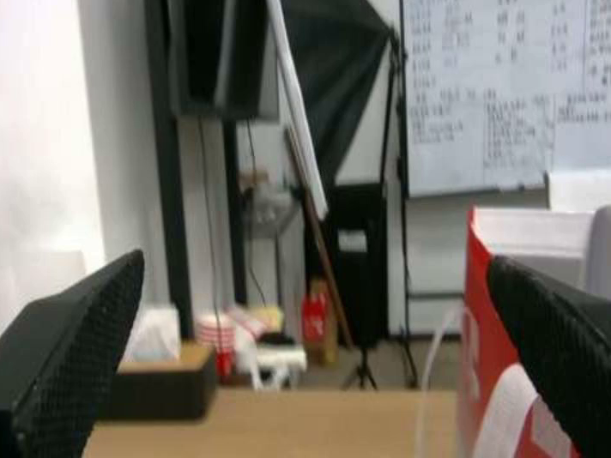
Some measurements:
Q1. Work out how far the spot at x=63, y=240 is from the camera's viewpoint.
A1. ~77.9 centimetres

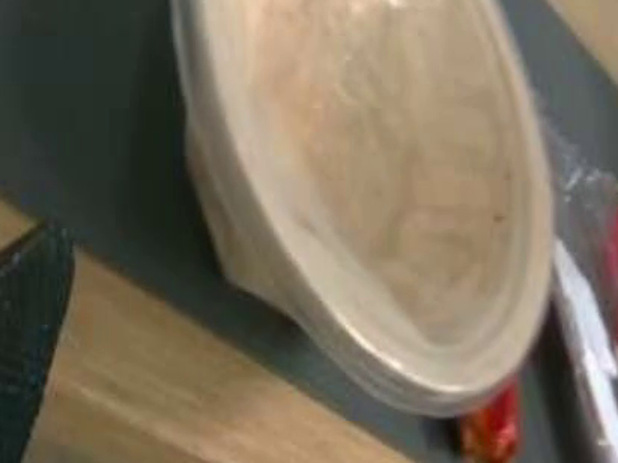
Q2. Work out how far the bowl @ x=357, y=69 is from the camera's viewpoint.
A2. ~26.2 centimetres

